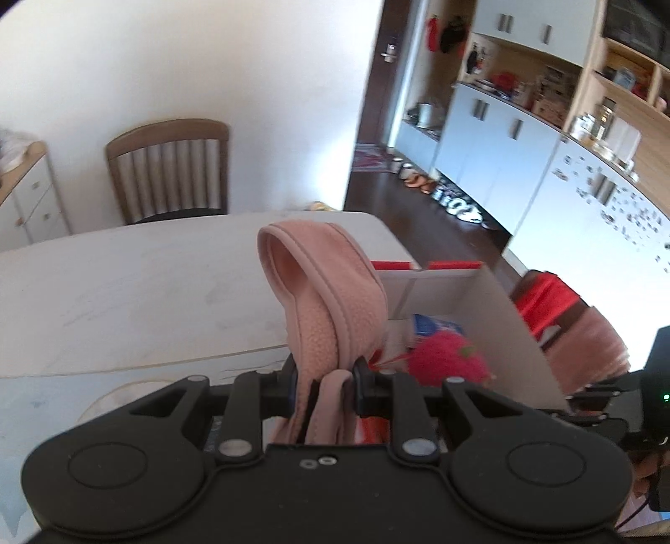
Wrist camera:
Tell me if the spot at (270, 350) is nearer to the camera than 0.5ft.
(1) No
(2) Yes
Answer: 1
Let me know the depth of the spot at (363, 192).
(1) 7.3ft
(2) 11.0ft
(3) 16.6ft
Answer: 1
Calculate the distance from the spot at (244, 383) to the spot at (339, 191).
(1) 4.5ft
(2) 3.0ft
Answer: 1
